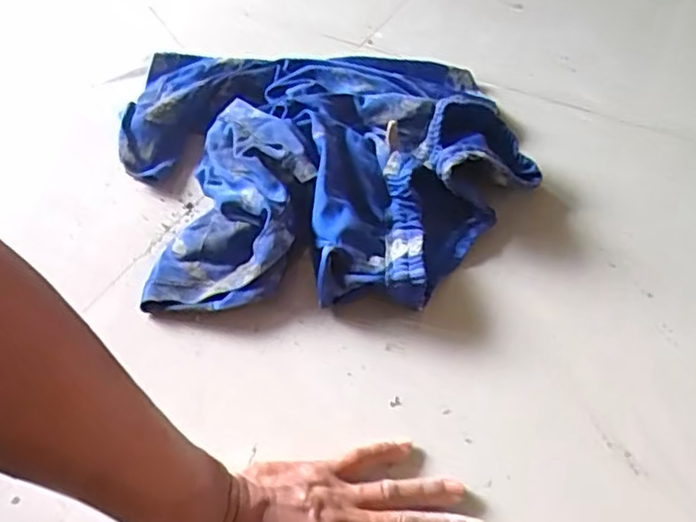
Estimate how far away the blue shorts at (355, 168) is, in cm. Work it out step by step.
Edges: (125, 171), (542, 173)
Physical size ≈ 38.5 cm
Apparent size = √((542 − 125)² + (173 − 171)²) = 417 px
Focal length ≈ 640 px
Depth = focal length × physical size / apparent size = 640 × 38.5 / 417 = 59.1 cm
